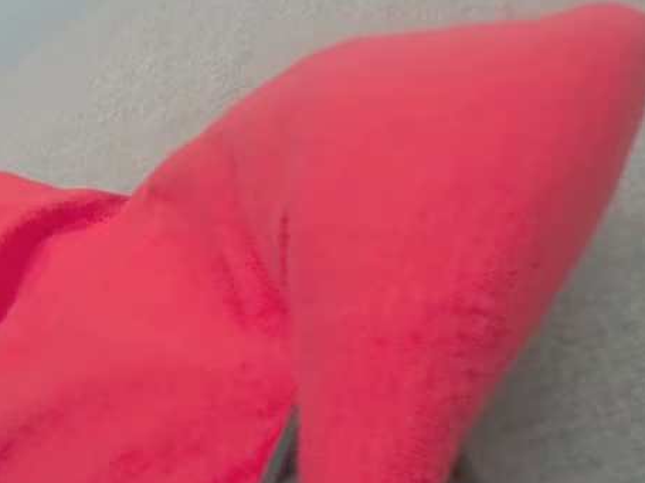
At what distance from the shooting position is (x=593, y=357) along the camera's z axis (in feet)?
0.402

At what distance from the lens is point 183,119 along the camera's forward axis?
0.805ft

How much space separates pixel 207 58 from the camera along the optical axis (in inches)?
10.54

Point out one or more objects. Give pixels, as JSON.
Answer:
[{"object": "red garment", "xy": [245, 343]}]

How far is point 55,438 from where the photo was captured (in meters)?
0.141

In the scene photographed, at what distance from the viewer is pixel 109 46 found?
0.343 meters

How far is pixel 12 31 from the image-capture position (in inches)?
29.60

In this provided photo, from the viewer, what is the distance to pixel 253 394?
5.03 inches
